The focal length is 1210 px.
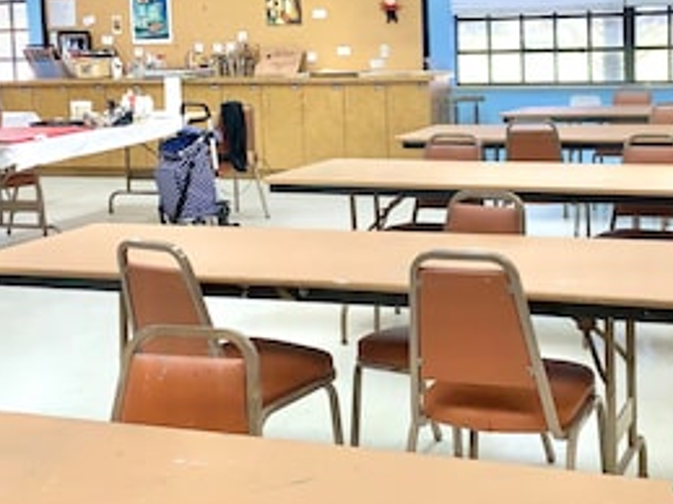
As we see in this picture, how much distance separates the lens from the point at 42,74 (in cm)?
1174

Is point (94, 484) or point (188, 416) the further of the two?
point (188, 416)

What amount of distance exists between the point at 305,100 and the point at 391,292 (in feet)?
25.4

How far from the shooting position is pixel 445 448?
13.6 feet

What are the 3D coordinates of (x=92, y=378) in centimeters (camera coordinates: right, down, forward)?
(-102, 52, 522)

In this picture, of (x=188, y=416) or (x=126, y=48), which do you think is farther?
(x=126, y=48)

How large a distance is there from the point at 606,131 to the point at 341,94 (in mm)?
3903

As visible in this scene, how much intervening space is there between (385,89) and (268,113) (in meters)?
1.21

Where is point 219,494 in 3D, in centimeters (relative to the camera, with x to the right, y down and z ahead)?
(-18, 37, 192)

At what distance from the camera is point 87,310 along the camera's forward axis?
645cm

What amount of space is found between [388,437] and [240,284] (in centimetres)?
100

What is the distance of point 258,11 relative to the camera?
1182 cm

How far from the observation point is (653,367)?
4.96 m

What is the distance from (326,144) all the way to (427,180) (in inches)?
229

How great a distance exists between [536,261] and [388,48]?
26.5ft

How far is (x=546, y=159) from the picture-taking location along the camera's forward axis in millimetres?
6359

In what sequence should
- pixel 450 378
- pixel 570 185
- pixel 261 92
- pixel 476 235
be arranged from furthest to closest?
pixel 261 92
pixel 570 185
pixel 476 235
pixel 450 378

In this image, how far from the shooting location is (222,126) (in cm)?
905

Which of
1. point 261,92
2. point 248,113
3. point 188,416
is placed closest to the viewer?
point 188,416

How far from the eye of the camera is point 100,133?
8.48 m

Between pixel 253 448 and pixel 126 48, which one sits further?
pixel 126 48

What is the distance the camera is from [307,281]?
3.49 m

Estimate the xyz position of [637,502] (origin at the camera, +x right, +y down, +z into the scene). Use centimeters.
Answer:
(45, 37, 181)
